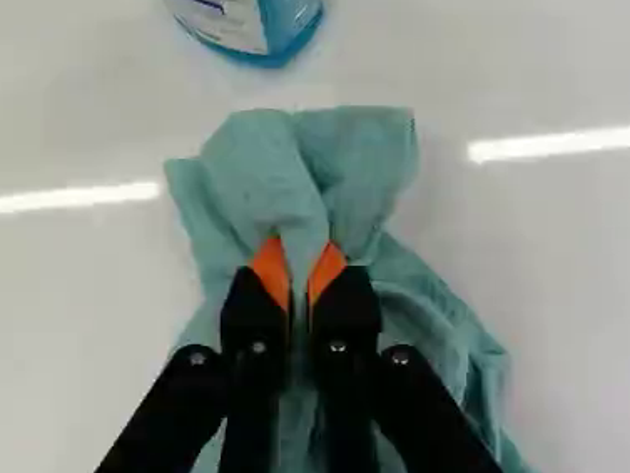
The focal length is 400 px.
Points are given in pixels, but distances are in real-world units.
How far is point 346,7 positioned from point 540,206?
168 millimetres

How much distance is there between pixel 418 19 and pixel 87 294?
0.258 m

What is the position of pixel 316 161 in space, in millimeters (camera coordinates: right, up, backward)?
(0, 31, -161)

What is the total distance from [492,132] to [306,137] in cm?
12.0

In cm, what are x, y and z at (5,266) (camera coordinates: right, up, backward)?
(-18.5, -1.8, -23.2)

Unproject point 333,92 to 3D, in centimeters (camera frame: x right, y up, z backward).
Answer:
(1.1, 8.8, -23.5)

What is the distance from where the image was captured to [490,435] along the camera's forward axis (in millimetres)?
174

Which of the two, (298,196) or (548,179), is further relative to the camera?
(548,179)

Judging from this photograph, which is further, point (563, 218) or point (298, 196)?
point (563, 218)

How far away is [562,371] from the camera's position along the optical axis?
0.198m

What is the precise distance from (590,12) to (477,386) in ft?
0.739

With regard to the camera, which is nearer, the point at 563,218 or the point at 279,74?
the point at 563,218

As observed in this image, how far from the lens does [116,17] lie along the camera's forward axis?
26.0 centimetres

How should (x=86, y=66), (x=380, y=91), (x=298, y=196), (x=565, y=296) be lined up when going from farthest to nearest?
1. (x=86, y=66)
2. (x=380, y=91)
3. (x=565, y=296)
4. (x=298, y=196)

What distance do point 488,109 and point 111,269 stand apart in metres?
0.234

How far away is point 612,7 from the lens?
0.230 metres

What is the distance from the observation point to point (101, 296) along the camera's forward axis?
0.732 feet

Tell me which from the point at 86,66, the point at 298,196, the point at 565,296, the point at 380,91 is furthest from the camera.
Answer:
the point at 86,66

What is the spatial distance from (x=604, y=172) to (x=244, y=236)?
0.623 feet

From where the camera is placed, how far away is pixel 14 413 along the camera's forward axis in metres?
0.215

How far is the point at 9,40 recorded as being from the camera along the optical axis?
0.265m

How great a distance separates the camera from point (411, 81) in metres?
0.232

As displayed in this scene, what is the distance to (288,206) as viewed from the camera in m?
0.146
